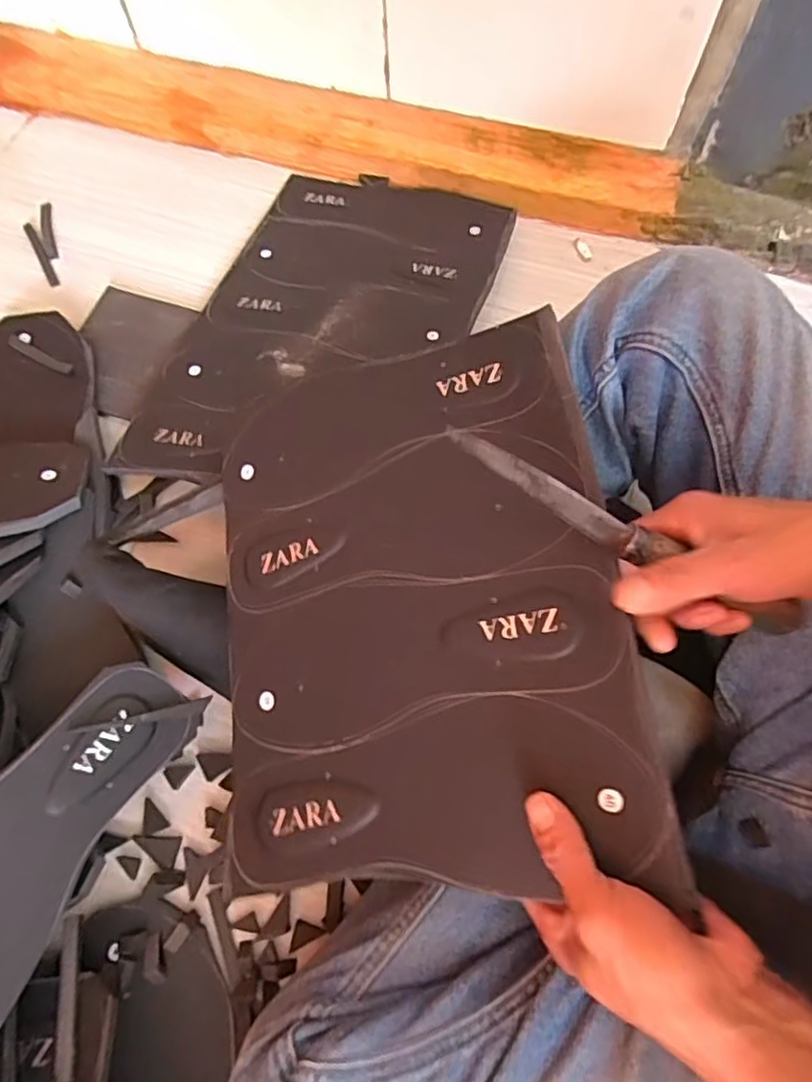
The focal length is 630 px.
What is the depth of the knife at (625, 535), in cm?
33.3
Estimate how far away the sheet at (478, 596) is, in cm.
39.6
